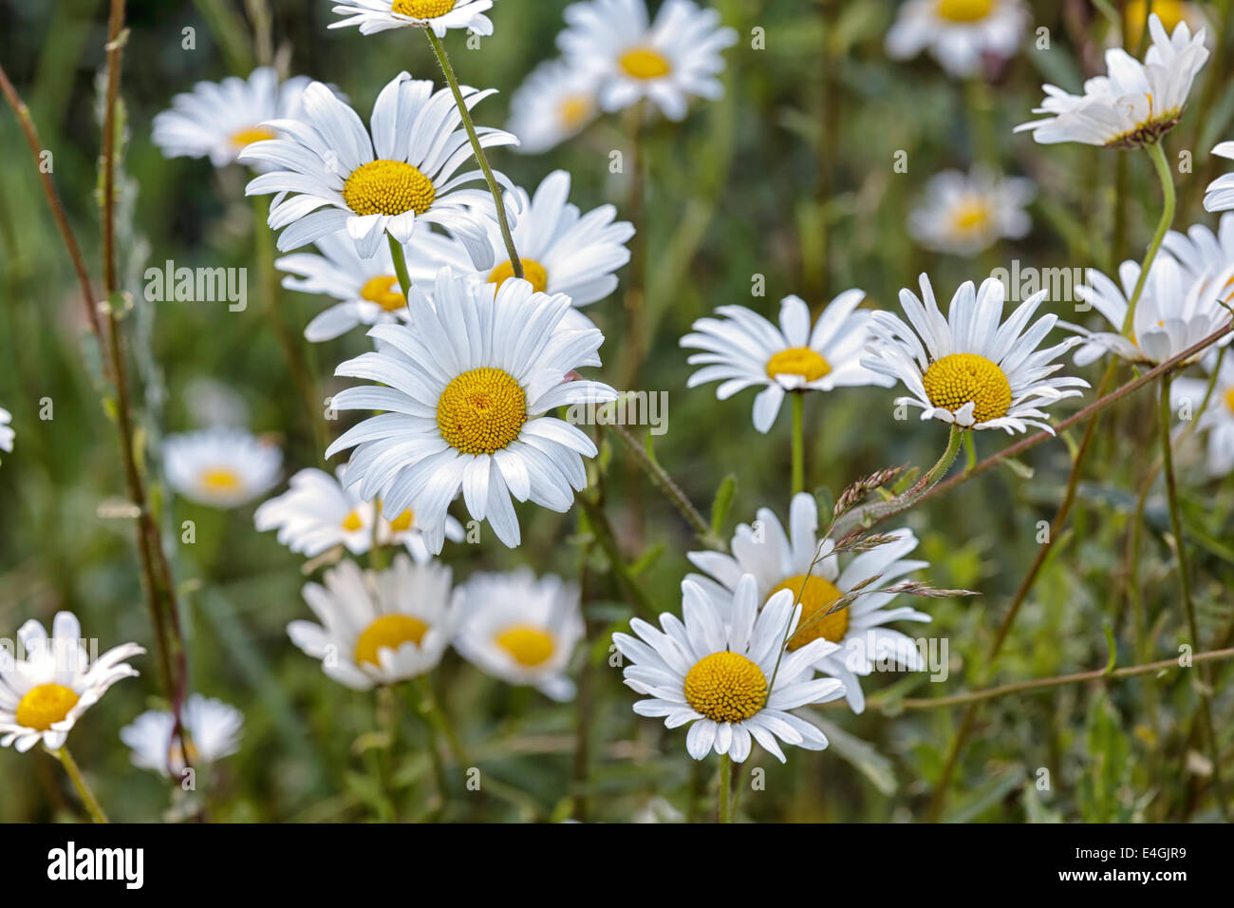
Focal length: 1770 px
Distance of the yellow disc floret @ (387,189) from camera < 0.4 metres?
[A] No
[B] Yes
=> [B] Yes
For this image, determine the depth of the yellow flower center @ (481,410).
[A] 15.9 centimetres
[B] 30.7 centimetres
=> [B] 30.7 centimetres
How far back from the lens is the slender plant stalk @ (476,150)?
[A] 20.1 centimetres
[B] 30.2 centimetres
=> [B] 30.2 centimetres
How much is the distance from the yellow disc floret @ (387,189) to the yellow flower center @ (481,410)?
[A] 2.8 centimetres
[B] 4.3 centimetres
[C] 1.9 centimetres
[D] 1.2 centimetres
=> [B] 4.3 centimetres
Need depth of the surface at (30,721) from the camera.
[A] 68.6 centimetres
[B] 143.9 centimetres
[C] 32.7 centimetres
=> [C] 32.7 centimetres
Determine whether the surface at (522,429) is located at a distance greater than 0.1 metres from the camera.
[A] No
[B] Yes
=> [B] Yes
